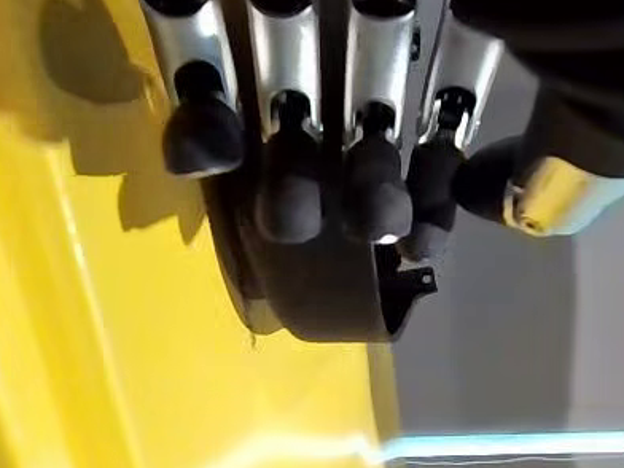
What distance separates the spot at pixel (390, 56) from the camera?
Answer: approximately 10.5 centimetres
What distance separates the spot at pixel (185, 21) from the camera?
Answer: approximately 9.4 centimetres
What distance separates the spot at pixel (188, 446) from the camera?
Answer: approximately 13.2 centimetres
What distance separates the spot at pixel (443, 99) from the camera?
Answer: approximately 12.7 centimetres
